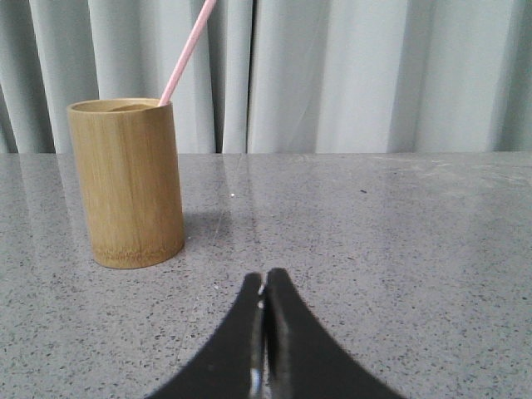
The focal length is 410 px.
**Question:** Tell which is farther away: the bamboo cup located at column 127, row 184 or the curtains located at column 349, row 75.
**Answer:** the curtains

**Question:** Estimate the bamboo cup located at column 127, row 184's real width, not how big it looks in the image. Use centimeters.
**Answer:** ~7.4 centimeters

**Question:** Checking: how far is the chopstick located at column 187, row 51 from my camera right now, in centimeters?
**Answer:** ~32.7 centimeters

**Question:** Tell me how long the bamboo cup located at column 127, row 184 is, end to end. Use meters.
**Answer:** ~0.149 meters

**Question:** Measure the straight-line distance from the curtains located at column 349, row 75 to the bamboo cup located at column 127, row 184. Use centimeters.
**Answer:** ~47.1 centimeters

